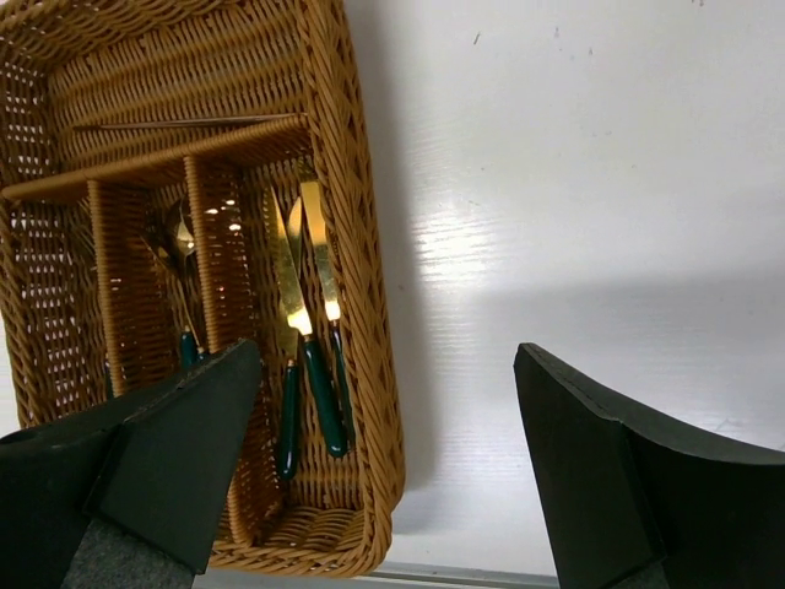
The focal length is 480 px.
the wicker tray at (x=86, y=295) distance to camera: 39.9 cm
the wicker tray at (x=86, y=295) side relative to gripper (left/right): left
